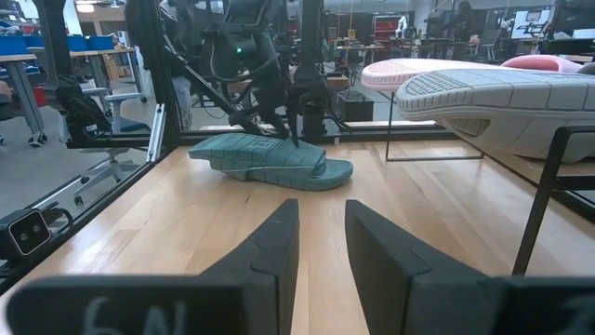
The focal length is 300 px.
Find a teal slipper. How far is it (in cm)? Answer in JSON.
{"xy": [271, 161], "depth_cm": 52.9}
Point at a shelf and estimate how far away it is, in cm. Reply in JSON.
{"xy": [544, 177], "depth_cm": 21.5}
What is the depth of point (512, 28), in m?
3.903
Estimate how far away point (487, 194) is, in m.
0.493
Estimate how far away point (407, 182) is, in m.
0.542
